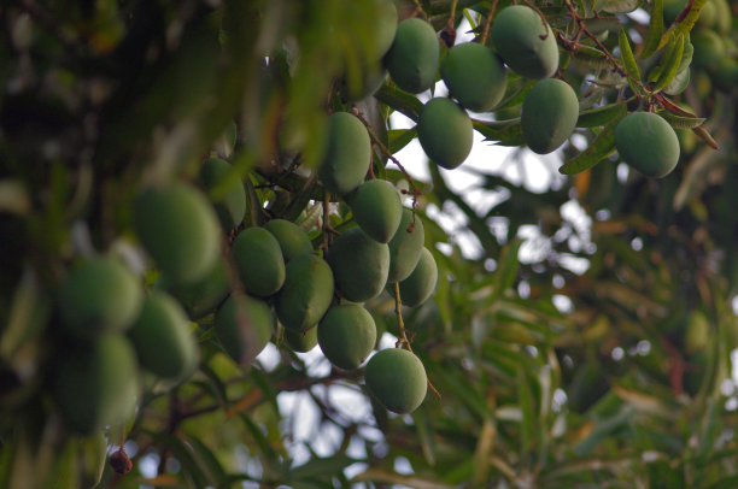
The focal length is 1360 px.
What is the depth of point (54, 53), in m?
1.254
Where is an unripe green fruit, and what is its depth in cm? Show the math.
Location: (179, 231)
Edge pixels: (154, 188), (204, 276)
Size in pixels = sqrt((204 - 154)^2 + (276 - 188)^2) = 101 px
Actual size ≈ 8.6 cm
Depth = focal length * actual size / size in pixels = 1360 * 8.6 / 101 = 115.8 cm
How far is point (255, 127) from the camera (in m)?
1.137
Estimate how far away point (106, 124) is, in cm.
120.6
